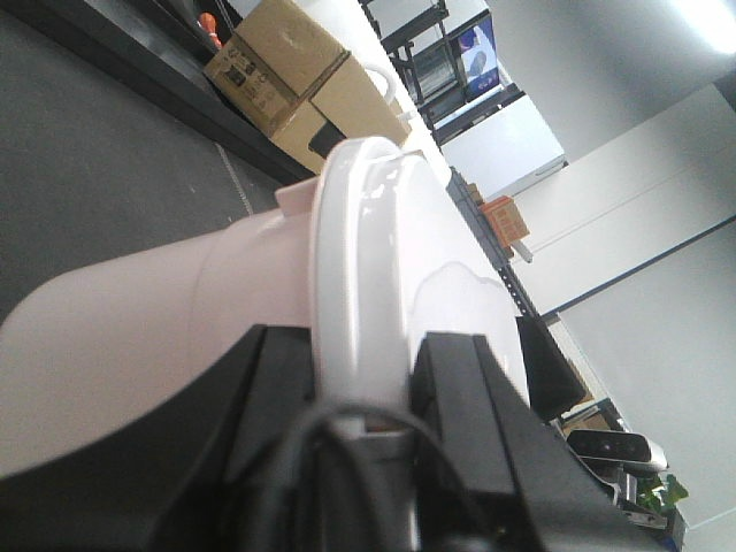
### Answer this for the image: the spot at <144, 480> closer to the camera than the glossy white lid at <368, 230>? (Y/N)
Y

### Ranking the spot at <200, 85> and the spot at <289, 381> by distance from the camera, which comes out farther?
The spot at <200, 85>

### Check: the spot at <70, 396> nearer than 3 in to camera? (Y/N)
N

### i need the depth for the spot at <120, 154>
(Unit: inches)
About 30.5 in

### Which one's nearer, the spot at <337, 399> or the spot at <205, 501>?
The spot at <205, 501>

